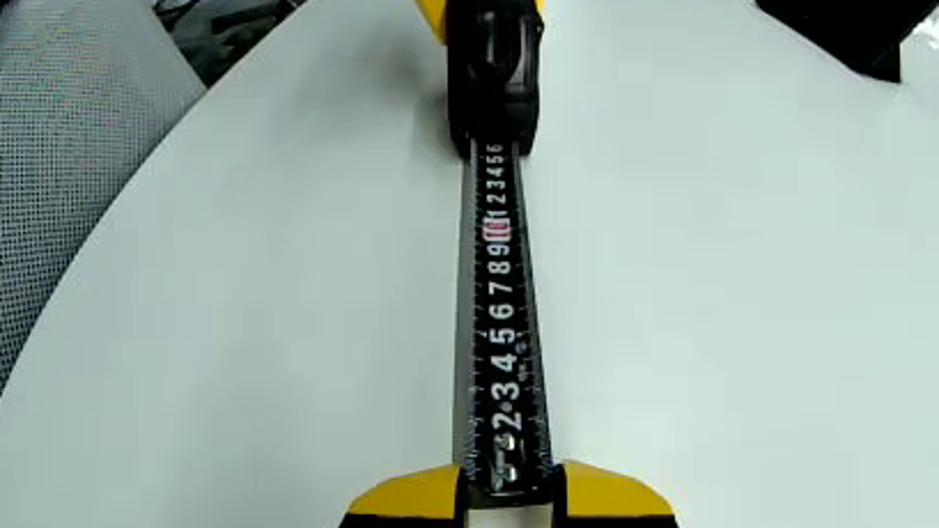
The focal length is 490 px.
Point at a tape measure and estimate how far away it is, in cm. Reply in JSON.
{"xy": [508, 432], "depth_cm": 12.3}
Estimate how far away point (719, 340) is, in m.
0.16
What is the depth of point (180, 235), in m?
0.20
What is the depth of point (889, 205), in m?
0.22
